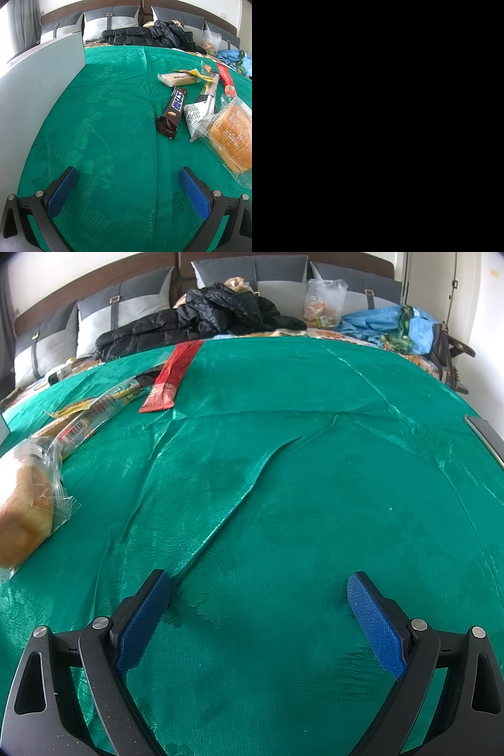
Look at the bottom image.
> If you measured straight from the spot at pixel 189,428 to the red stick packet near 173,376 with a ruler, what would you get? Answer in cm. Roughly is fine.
9 cm
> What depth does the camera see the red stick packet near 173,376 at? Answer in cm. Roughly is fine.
24 cm
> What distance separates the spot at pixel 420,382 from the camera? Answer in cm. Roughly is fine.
31 cm
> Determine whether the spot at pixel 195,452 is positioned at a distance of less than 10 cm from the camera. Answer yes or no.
No
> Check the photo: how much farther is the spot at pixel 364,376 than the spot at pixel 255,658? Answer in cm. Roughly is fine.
20 cm
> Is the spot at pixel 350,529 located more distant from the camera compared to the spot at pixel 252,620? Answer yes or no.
Yes
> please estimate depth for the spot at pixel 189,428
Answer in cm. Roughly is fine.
20 cm
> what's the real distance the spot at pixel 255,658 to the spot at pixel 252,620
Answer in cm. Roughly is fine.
2 cm
